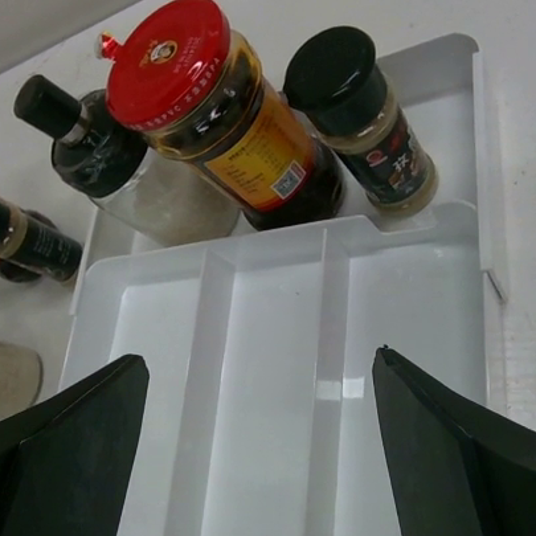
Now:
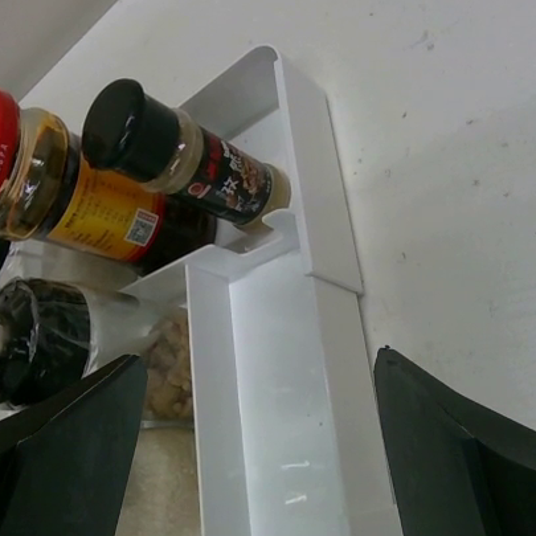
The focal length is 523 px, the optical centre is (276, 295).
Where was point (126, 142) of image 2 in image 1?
[341, 96]
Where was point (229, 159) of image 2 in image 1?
[409, 136]
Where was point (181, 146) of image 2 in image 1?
[381, 114]
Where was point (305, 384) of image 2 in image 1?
hidden
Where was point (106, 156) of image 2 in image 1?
[314, 104]
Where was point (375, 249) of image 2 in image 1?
[526, 262]
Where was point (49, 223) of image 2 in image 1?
[217, 151]
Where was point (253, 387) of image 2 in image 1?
[363, 364]
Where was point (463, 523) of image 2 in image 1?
on the gripper
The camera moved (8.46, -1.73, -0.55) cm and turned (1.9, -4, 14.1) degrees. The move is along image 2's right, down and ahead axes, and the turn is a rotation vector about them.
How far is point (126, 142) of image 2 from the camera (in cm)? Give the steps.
Same point in image 1: (341, 96)
Lens distortion: small
Without the rotation = (341, 96) rotated by (-1.9, 4, -14.1) degrees = (329, 100)
Parallax in x = 329 - 126 = 203 px
Pixels from centre = 329 - 276 = 53 px
Depth = (focal length * move right - pixels from centre * move ahead) / parallax = (523 * 8.46 - 53 * (-0.55)) / 203 = (4424.58 - (-29.15)) / 203 = 4453.73 / 203 = 21.9 cm
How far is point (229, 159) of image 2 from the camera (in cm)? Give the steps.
Same point in image 1: (409, 136)
Lens distortion: small
Without the rotation = (409, 136) rotated by (-1.9, 4, -14.1) degrees = (405, 120)
Parallax in x = 405 - 229 = 176 px
Pixels from centre = 405 - 276 = 129 px
Depth = (focal length * move right - pixels from centre * move ahead) / parallax = (523 * 8.46 - 129 * (-0.55)) / 176 = (4424.58 - (-70.95)) / 176 = 4495.53 / 176 = 25.5 cm
